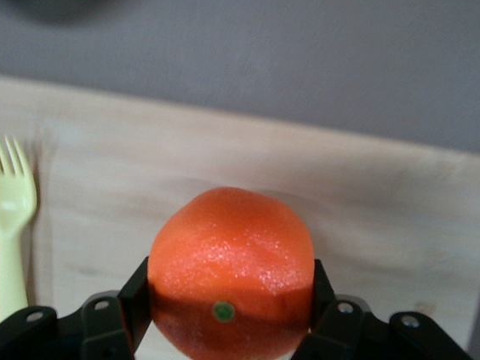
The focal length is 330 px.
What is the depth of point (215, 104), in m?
0.192
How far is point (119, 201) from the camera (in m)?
0.192
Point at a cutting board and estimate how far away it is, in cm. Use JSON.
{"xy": [401, 215], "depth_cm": 17.7}
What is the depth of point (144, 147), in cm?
18.8
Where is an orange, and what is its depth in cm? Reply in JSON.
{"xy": [231, 266], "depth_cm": 11.9}
